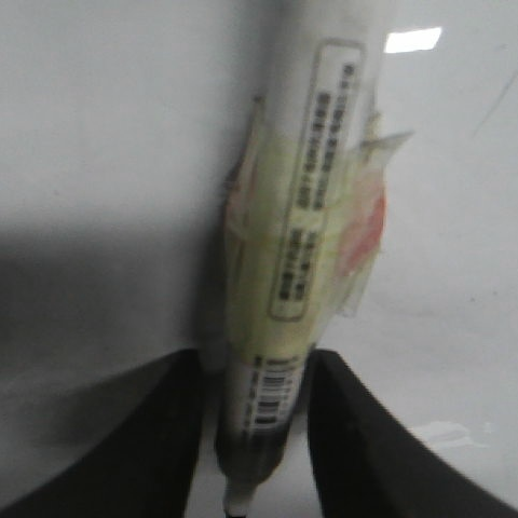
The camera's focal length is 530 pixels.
| the white marker near (308, 226) offset left or right of the gripper | Right by 0.8 centimetres. |
| Camera frame vertical offset sign from the tool axis for the white marker near (308, 226) | Up. |
